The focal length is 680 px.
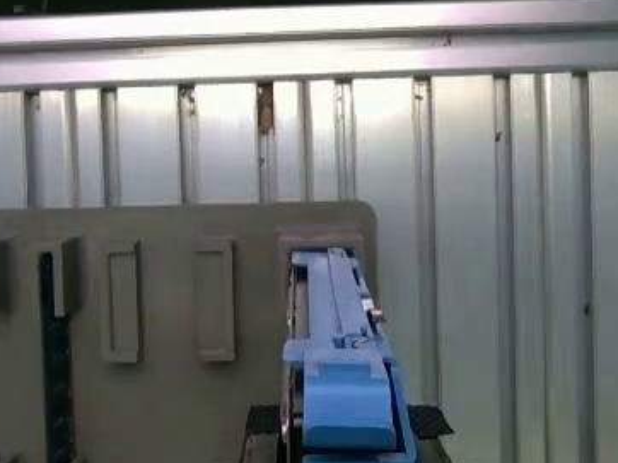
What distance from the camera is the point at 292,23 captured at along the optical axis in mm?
335

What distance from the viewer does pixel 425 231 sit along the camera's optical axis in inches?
13.77

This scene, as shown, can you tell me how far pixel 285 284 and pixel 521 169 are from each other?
0.435ft

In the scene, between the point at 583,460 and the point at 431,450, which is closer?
the point at 431,450

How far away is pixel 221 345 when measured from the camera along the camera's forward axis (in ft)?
1.104

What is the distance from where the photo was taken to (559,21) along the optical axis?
0.335 m

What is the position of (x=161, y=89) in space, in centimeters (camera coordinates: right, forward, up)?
(-7.5, 34.0, 7.2)

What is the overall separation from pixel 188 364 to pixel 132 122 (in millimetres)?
126

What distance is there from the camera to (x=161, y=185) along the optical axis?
34.5cm

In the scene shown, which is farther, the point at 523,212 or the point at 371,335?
the point at 523,212

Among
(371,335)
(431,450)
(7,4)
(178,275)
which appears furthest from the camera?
(7,4)

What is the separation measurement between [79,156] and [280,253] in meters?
0.119

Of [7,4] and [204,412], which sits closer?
[204,412]

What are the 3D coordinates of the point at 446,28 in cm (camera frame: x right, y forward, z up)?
(7.0, 33.7, 10.3)

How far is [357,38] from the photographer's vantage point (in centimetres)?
34.0

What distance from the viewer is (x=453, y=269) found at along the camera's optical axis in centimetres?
35.0

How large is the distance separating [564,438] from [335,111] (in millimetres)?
205

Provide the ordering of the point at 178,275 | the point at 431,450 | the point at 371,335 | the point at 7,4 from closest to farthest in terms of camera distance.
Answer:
the point at 431,450 → the point at 371,335 → the point at 178,275 → the point at 7,4

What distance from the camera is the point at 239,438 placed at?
0.349 m

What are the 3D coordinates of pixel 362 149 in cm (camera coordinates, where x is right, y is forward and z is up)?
(2.7, 34.3, 4.2)

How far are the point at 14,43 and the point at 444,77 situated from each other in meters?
0.220

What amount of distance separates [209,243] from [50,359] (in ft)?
0.302

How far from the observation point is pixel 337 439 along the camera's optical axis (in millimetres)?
126
